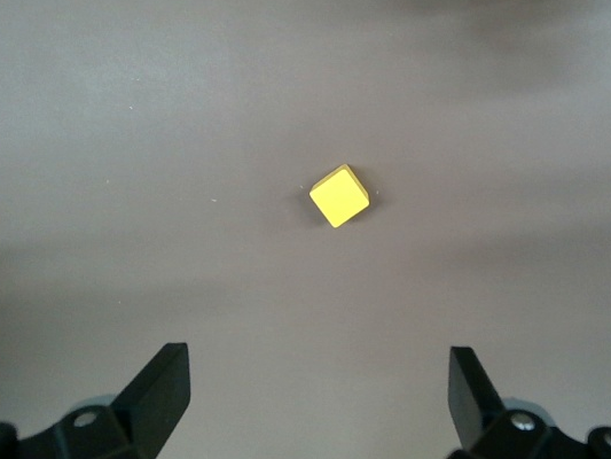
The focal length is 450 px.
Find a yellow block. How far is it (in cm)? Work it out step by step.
Position in the image: (338, 194)
Edge pixels: (320, 210), (359, 182)
Size in the image = sqrt((359 - 320)^2 + (210 - 182)^2) = 48 px
True size: about 5.3 cm
Depth = focal length * true size / size in the image = 450 * 5.3 / 48 = 49.7 cm
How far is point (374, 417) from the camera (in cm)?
59.8
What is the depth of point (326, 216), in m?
0.497
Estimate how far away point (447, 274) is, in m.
0.558
